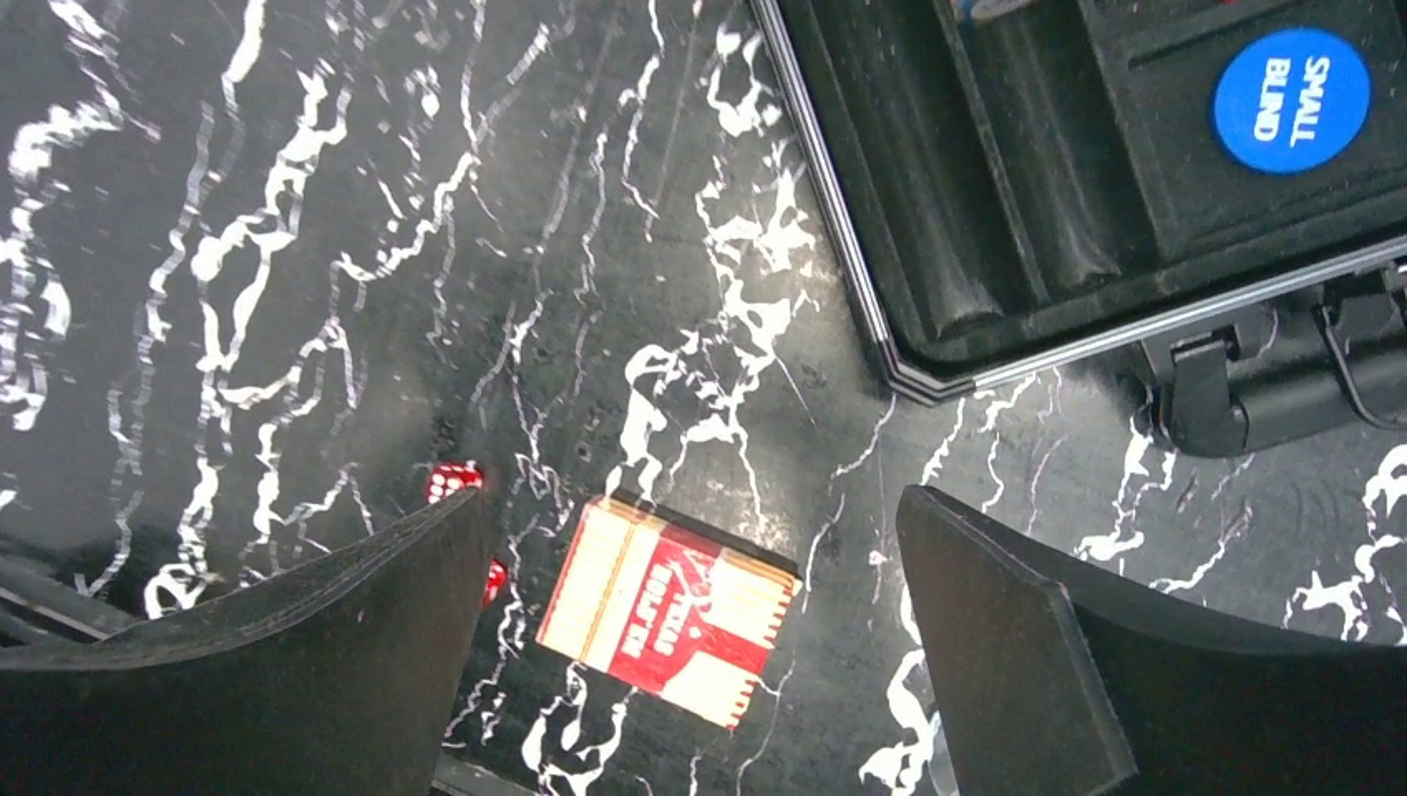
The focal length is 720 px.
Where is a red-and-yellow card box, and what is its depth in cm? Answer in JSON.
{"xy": [672, 612], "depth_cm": 29.3}
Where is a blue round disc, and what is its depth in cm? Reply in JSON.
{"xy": [1291, 101], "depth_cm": 24.9}
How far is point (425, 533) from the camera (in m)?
0.112
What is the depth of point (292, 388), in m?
0.333
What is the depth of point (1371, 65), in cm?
24.8
